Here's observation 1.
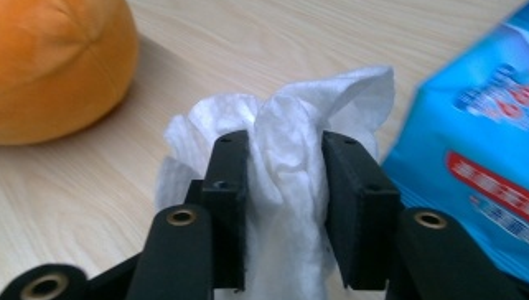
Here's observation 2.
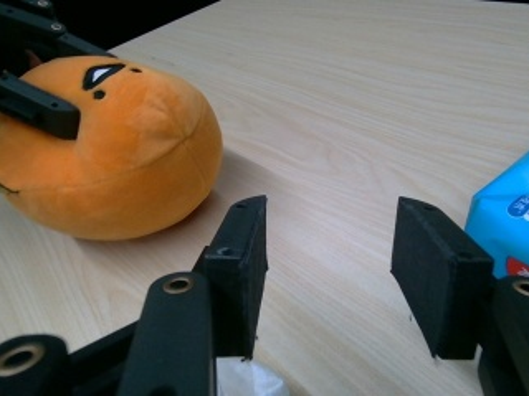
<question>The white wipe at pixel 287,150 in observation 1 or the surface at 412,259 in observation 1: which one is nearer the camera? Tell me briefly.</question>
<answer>The surface at 412,259 in observation 1 is closer.</answer>
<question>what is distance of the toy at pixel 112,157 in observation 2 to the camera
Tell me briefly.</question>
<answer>The camera is 0.189m from the toy at pixel 112,157 in observation 2.</answer>
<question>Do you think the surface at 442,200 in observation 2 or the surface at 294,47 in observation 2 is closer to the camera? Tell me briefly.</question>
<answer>It's the surface at 442,200 in observation 2.</answer>
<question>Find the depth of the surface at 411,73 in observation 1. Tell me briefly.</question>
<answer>That's 0.234m.</answer>
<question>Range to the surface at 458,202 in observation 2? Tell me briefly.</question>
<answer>Somewhere near 0.216m.</answer>
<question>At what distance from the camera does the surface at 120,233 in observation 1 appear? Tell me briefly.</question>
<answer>Around 0.178m.</answer>
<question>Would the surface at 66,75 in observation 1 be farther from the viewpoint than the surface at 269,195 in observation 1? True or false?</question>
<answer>true</answer>
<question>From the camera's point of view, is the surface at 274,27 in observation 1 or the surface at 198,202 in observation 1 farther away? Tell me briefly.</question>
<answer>Probably the surface at 274,27 in observation 1.</answer>
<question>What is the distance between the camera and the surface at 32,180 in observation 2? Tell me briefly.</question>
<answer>0.203m or so.</answer>
